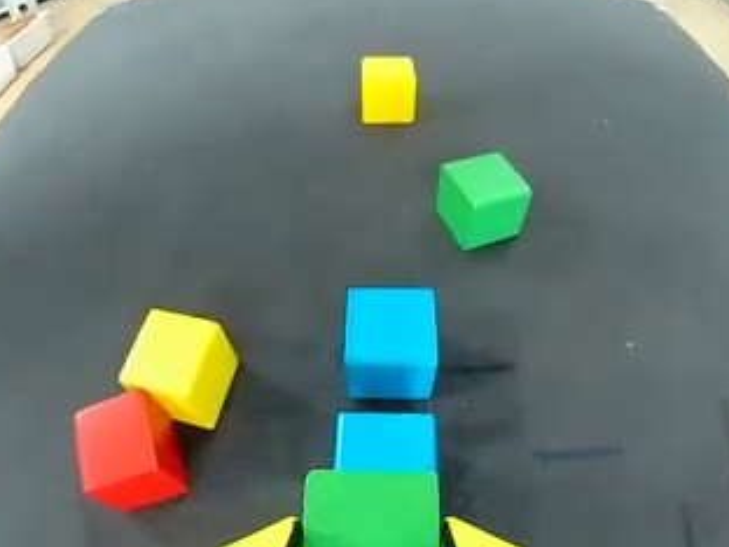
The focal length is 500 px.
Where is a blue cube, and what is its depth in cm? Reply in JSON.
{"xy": [391, 321], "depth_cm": 16.8}
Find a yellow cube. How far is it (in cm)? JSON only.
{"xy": [183, 361], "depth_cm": 15.8}
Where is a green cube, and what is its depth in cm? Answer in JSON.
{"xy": [370, 524], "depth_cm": 10.3}
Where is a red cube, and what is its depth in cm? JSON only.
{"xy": [132, 468], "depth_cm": 14.0}
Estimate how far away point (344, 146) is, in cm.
26.0
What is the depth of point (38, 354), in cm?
19.3
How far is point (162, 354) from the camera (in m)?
0.160
